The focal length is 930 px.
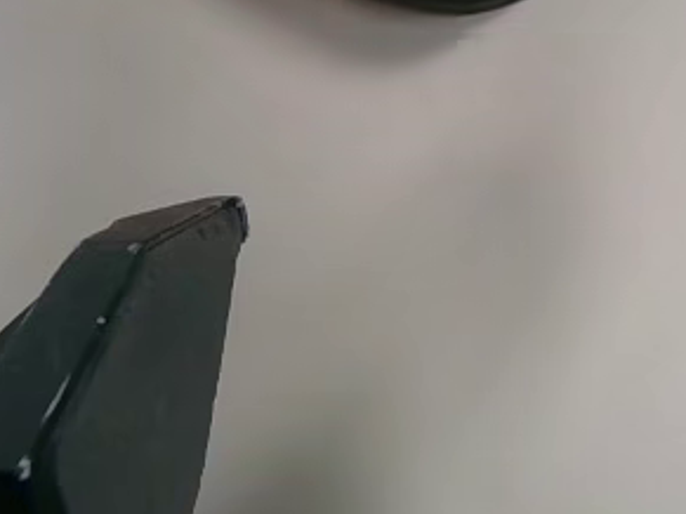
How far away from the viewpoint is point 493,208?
16.5 centimetres

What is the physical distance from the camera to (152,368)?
0.079 m

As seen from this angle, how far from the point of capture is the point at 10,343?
0.073 m

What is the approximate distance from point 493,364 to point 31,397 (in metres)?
0.096

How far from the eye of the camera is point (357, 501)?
0.138 meters

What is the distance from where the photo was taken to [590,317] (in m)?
0.156

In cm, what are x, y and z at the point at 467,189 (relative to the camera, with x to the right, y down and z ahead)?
(2.2, -1.2, 16.6)

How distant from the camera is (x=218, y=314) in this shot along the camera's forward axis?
10.0 centimetres

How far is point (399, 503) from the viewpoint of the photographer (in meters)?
0.140

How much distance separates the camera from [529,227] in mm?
164

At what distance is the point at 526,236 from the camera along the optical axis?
163 millimetres

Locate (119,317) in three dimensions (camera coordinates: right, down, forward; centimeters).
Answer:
(-1.6, 0.4, 7.3)

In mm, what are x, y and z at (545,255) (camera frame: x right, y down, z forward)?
(36, 0, 162)
